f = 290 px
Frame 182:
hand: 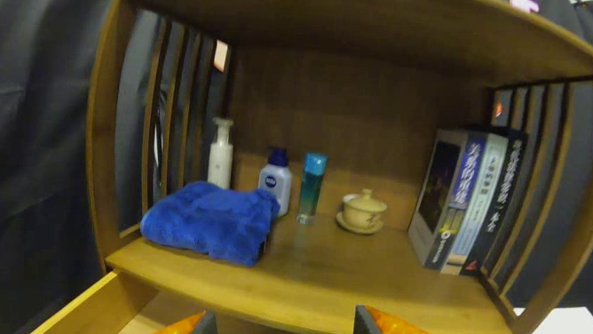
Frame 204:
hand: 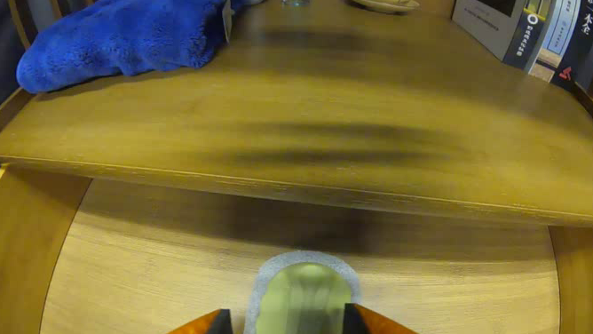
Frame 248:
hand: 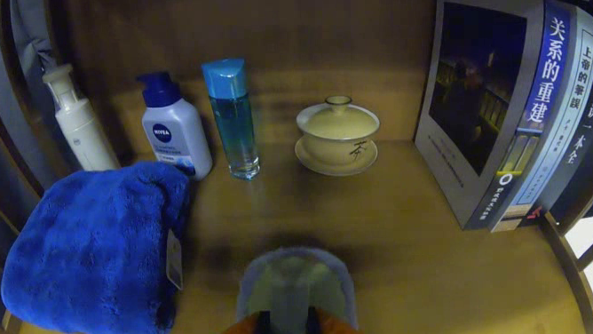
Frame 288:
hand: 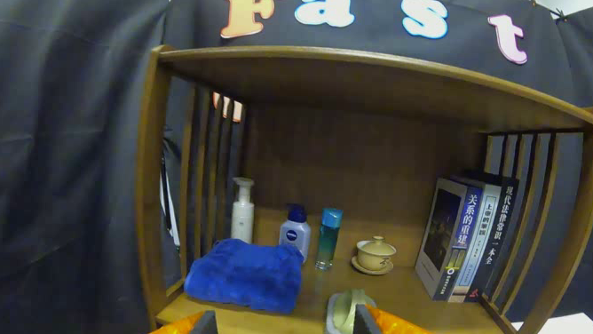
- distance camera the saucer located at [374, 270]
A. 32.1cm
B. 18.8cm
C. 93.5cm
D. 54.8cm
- D
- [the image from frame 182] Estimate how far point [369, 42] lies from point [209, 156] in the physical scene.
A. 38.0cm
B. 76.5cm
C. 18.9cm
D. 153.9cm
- A
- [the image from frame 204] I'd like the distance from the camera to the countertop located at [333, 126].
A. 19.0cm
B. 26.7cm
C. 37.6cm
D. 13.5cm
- D
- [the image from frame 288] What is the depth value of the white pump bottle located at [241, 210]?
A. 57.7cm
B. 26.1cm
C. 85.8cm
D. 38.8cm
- A
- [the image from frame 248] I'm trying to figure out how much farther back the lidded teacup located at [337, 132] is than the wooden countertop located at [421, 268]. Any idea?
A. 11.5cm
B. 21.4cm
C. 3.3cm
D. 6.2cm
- D
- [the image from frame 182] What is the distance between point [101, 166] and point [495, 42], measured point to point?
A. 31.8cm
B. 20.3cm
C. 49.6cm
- C
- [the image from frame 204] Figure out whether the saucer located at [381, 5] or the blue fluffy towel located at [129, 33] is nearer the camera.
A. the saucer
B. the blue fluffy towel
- B
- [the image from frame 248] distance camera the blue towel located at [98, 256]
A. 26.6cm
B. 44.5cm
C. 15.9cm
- C
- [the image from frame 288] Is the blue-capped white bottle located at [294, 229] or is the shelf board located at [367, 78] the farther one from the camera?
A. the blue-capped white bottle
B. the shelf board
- A
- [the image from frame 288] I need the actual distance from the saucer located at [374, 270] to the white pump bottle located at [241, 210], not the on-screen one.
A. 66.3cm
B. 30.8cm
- B
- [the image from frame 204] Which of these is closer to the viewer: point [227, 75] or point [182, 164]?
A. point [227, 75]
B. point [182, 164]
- B
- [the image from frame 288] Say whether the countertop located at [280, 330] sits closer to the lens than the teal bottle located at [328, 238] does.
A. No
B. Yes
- B
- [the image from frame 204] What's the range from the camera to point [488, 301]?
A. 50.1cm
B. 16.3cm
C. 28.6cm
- B
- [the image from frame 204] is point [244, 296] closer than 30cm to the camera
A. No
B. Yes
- B
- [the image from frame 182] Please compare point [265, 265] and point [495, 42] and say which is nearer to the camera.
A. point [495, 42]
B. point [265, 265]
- A
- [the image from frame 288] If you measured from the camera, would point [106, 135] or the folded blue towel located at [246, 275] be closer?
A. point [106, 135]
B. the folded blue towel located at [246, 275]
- B
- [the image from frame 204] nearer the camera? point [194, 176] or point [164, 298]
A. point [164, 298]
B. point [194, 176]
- B
